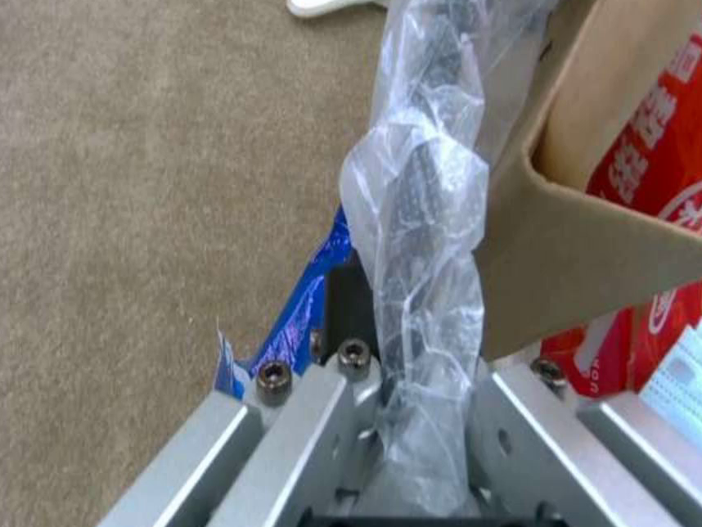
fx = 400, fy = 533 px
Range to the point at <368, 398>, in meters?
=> 0.096 meters
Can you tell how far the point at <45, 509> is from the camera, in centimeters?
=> 34.4 centimeters
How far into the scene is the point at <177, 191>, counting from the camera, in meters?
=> 0.457 meters
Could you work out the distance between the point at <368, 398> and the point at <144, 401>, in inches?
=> 14.2 inches
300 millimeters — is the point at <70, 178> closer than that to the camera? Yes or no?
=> no
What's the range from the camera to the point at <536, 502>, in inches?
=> 3.0 inches
